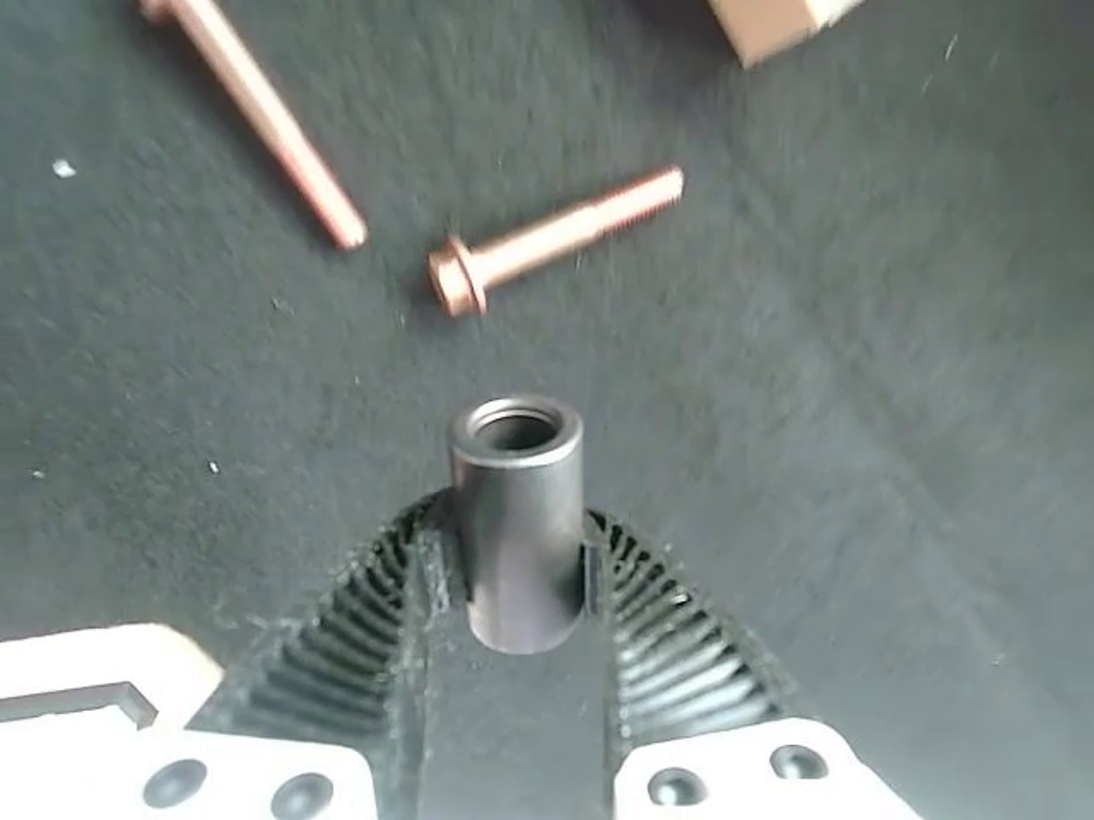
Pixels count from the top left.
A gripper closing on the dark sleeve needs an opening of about 0.019m.
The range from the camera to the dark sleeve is 0.106m.
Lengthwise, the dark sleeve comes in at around 0.040m.
